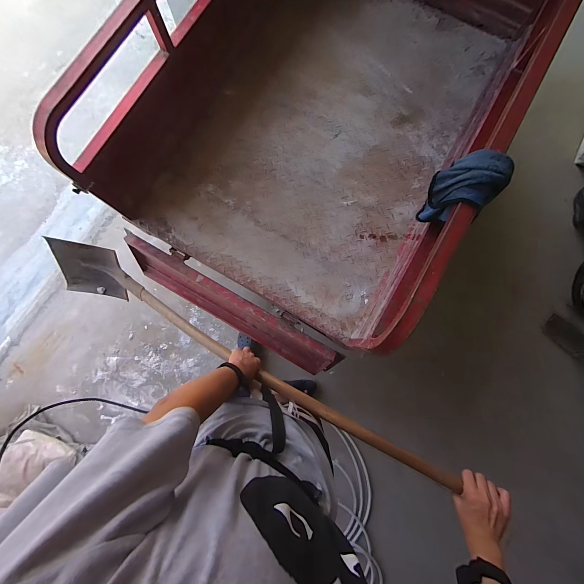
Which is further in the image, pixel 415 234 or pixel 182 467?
pixel 415 234

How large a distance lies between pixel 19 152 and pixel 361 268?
239.9 cm

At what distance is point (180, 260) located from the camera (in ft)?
3.42

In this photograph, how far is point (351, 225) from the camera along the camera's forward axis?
3.413 feet

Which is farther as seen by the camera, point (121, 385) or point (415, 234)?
point (121, 385)

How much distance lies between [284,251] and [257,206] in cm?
21.2

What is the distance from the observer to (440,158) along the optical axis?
1.08 m

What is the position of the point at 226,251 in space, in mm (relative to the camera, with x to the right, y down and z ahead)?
(-251, -156, 1041)

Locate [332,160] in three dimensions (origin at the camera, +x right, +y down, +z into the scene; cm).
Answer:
(16.2, -52.7, 109.0)

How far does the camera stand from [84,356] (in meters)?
1.52

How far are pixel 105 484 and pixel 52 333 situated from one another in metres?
1.88

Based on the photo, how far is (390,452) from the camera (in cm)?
61.8

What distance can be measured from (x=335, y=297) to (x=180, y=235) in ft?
2.07

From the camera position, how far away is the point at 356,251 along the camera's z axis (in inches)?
39.86

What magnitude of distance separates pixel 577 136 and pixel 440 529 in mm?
2610

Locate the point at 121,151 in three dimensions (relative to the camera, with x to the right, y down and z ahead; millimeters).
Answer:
(-576, -474, 919)

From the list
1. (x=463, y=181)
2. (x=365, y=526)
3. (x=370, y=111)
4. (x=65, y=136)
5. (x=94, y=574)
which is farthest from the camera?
(x=65, y=136)

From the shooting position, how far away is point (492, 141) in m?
0.64

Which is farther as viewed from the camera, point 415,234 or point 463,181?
point 415,234

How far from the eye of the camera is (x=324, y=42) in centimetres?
117.9

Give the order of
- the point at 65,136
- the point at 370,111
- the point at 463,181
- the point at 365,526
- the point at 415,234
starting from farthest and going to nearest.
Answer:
the point at 65,136 → the point at 365,526 → the point at 370,111 → the point at 415,234 → the point at 463,181

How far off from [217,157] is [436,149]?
87.7 centimetres

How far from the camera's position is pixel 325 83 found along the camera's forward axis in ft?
3.79
